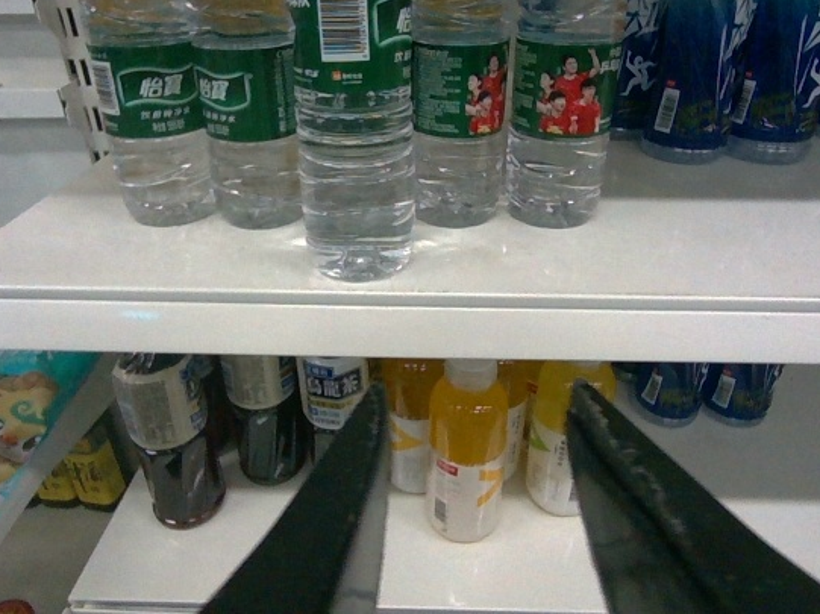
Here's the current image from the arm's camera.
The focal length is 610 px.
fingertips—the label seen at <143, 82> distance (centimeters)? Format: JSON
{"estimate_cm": 33.7}

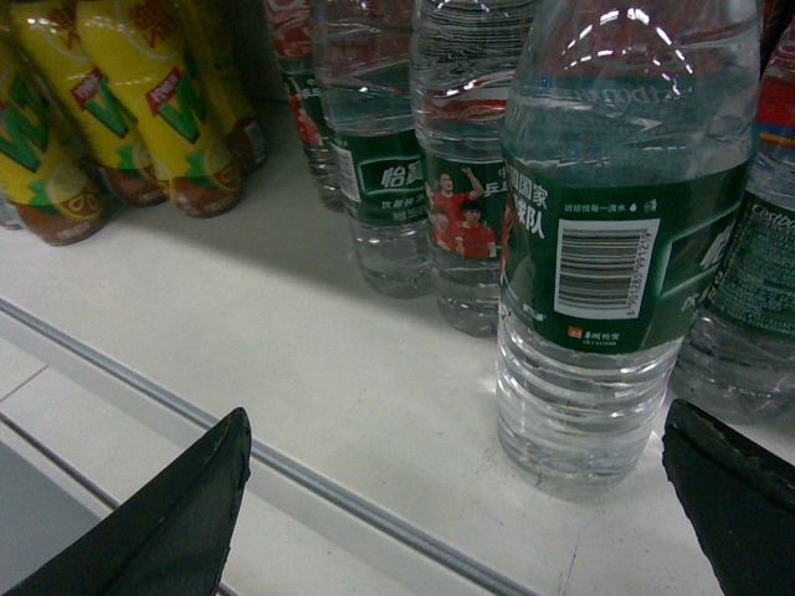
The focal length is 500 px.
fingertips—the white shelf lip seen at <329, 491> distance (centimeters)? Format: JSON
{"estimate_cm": 16.3}

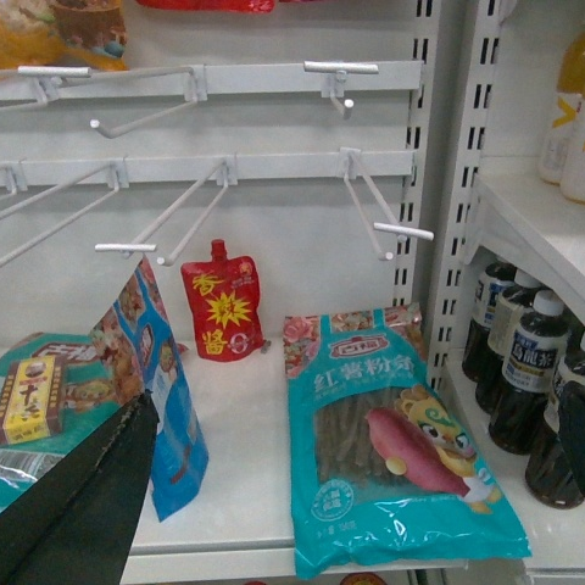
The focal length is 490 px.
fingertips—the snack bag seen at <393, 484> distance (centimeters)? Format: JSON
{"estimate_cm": 39.2}

